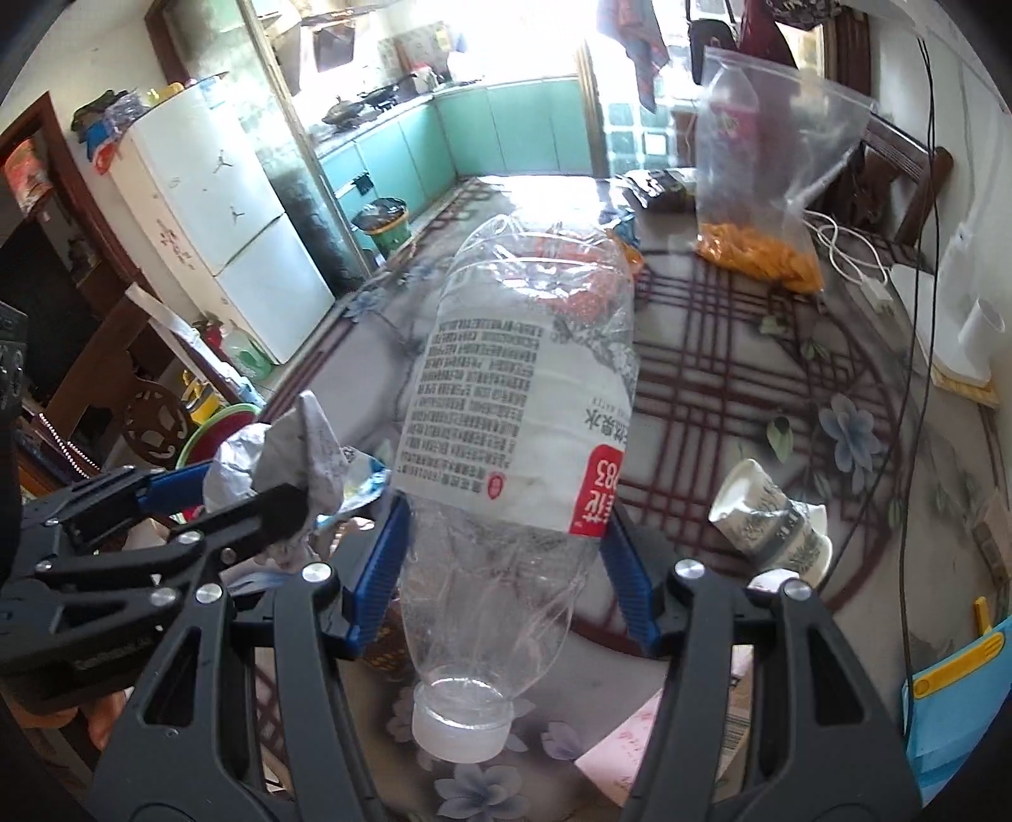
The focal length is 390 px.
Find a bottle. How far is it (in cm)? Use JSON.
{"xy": [511, 449], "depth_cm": 8.7}
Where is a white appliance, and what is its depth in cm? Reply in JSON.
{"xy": [209, 212], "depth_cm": 113.8}
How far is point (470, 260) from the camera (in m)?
0.109
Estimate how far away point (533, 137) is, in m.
2.214
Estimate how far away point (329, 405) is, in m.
0.387
